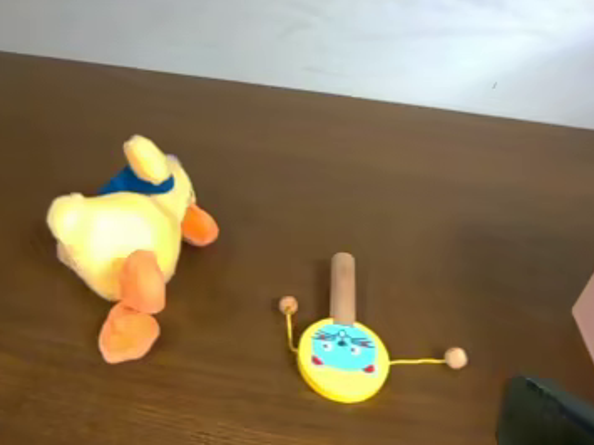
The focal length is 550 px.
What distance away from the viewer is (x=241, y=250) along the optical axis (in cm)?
38.0

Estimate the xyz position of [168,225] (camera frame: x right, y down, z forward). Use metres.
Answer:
(-0.077, 0.001, 0.316)

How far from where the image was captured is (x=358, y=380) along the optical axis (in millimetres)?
292

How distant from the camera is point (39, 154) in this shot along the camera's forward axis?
1.467ft

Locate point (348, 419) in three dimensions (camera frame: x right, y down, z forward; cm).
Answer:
(2.6, 10.1, 28.3)

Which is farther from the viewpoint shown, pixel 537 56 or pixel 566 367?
pixel 537 56

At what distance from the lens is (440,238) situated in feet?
1.375

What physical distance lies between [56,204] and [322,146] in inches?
10.76

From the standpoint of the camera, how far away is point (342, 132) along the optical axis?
0.540 meters

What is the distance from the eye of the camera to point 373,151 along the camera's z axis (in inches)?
20.40

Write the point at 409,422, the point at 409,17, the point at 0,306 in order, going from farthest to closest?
the point at 409,17
the point at 0,306
the point at 409,422

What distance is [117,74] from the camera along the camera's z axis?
0.601 metres

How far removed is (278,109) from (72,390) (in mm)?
372

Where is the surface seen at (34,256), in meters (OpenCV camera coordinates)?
(-0.175, 0.023, 0.347)

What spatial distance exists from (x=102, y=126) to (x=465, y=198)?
33.4cm

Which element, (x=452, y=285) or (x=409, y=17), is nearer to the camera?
(x=452, y=285)

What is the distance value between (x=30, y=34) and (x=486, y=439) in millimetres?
609

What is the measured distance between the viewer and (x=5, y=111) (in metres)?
0.503

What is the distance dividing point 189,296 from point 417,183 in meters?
0.235

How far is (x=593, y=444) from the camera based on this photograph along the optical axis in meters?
0.076

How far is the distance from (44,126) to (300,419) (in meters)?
0.369

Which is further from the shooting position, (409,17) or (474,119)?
(474,119)

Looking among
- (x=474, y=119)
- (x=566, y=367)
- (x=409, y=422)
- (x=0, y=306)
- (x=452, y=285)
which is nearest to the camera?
(x=409, y=422)
